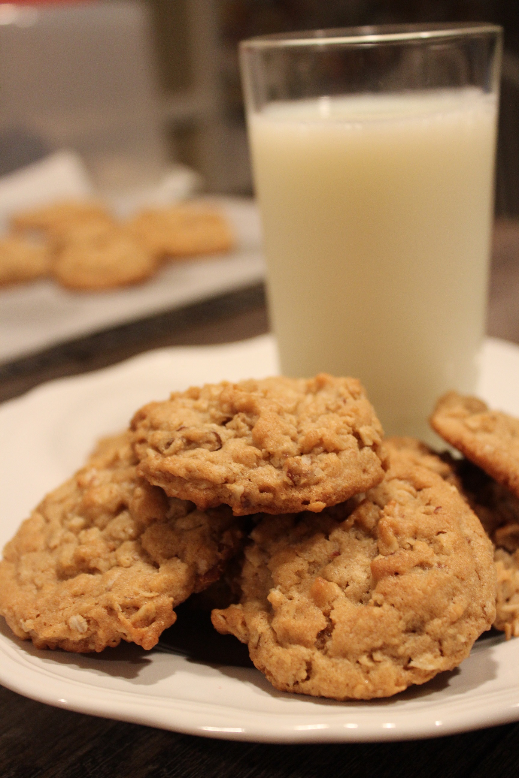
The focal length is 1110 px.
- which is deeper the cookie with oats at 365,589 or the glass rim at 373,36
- The glass rim
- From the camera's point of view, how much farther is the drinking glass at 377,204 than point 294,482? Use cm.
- 7.4 centimetres
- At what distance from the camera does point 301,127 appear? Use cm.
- 31.3 centimetres
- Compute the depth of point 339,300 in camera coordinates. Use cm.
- 32.7 centimetres
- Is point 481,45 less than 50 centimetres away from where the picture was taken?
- Yes
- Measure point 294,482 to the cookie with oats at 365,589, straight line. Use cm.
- 2.8 centimetres
